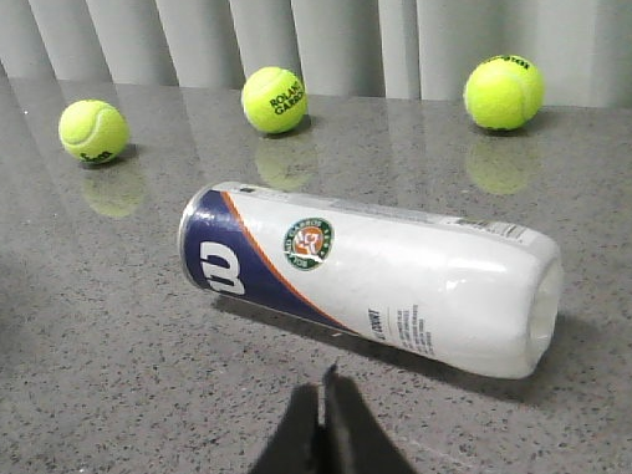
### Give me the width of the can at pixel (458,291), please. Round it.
Roughly 7 centimeters.

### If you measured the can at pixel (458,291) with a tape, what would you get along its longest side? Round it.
Roughly 20 centimeters.

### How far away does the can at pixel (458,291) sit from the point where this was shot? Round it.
Roughly 26 centimeters.

